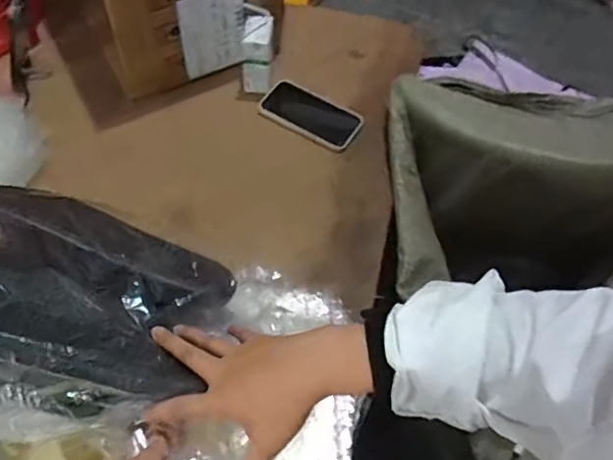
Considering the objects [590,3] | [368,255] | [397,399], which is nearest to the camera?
[397,399]

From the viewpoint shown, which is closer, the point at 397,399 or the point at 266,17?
the point at 397,399

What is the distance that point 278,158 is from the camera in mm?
916

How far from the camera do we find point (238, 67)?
0.91 m

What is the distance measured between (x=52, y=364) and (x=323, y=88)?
0.72m

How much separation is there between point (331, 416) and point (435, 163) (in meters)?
0.48

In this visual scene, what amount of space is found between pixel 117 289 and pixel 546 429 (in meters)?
0.35

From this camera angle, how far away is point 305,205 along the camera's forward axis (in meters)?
0.91

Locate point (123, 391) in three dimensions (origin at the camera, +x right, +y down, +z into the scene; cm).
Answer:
(-14.2, 12.5, 43.2)

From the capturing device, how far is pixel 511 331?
0.36 metres

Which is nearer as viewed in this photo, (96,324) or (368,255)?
(96,324)

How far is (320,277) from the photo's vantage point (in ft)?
2.57

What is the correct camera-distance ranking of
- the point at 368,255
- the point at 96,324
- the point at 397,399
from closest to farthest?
the point at 397,399, the point at 96,324, the point at 368,255

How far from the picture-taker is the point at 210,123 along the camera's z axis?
36.48 inches

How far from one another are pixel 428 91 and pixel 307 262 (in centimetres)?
32.3

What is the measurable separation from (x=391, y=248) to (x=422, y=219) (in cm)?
7.0

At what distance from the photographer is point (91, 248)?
0.52m

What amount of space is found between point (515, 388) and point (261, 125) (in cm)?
64.8

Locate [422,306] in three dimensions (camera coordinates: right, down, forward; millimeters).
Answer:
(79, 52, 393)

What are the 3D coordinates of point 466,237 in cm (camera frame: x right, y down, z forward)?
(28.4, 1.3, 103.7)

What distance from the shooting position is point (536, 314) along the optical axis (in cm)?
35.8

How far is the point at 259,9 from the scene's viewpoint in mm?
851

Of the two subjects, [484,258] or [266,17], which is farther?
[484,258]
